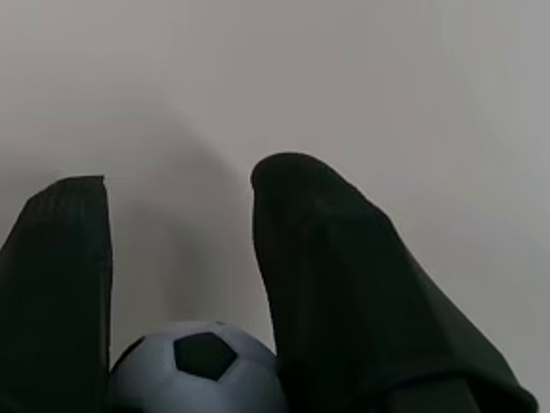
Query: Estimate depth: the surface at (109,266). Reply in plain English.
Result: Seen from the camera, the surface at (109,266) lies at a depth of 3.1 inches.
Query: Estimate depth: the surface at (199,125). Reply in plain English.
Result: Seen from the camera, the surface at (199,125) lies at a depth of 4.6 inches.
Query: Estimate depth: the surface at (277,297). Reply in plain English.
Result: Seen from the camera, the surface at (277,297) lies at a depth of 3.4 inches.
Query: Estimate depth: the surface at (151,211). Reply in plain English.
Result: Seen from the camera, the surface at (151,211) lies at a depth of 4.3 inches.
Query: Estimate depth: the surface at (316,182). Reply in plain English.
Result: Seen from the camera, the surface at (316,182) lies at a depth of 3.3 inches.
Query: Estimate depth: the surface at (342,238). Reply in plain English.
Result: Seen from the camera, the surface at (342,238) lies at a depth of 2.9 inches.
